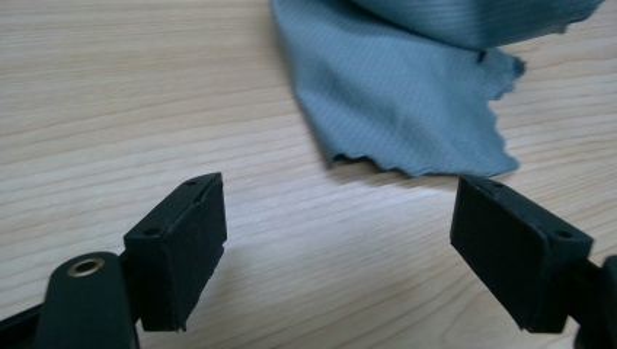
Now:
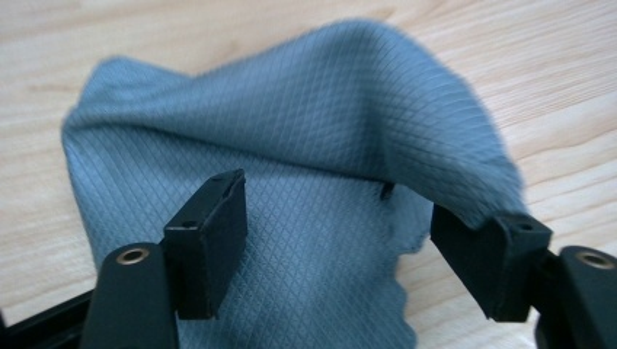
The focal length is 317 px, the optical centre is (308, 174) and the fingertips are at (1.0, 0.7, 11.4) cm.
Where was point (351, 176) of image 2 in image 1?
[455, 46]
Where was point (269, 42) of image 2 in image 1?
out of view
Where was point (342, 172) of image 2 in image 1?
[449, 41]
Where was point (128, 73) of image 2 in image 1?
out of view
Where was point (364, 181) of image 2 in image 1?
[464, 50]
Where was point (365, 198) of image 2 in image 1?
[463, 61]
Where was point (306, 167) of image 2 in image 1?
[423, 37]
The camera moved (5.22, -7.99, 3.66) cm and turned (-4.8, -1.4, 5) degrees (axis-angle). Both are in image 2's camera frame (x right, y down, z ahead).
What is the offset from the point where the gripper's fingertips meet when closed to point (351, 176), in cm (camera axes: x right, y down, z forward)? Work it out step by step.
Match in image 1: (455, 46)
Lens distortion: small
Without the rotation = (455, 46) rotated by (4.8, 1.4, -5) degrees = (457, -1)
Disparity in y = -1 − 176 = -177 px
Pixels from centre = -1 − 174 = -175 px
Depth = (focal length × move down − pixels from centre × move ahead) ÷ disparity = (317 × (-7.99) − (-175) × 3.66) ÷ (-177) = (-2532.83 − (-640.5)) ÷ (-177) = -1892.33 ÷ (-177) = 10.7 cm
Right of the camera = (x − centre x) × depth ÷ focal length = (351 − 308) × 10.7 ÷ 317 = 1.5 cm
Down from the camera = (y − centre y) × depth ÷ focal length = (176 − 174) × 10.7 ÷ 317 = 0.1 cm
From the fingertips = (right, down, depth) − fingertips = (1.5, 0.1, 10.7) − (1.0, 0.7, 11.4) = (0.5, -0.6, -0.7) cm
If I closed now, would that point be between the fingertips? yes
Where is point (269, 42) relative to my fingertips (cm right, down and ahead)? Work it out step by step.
Match in image 1: out of view, so can't triangulate
Depth ≈ 16.6 cm
Right of the camera = (x − centre x) × depth ÷ focal length = (269 − 308) × 16.6 ÷ 317 = -2.0 cm
Down from the camera = (y − centre y) × depth ÷ focal length = (42 − 174) × 16.6 ÷ 317 = -6.9 cm
From the fingertips = (right, down, depth) − fingertips = (-2.0, -6.9, 16.6) − (1.0, 0.7, 11.4) = (-3.0, -7.6, 5.2) cm
If I closed now, would that point be between the fingertips? no
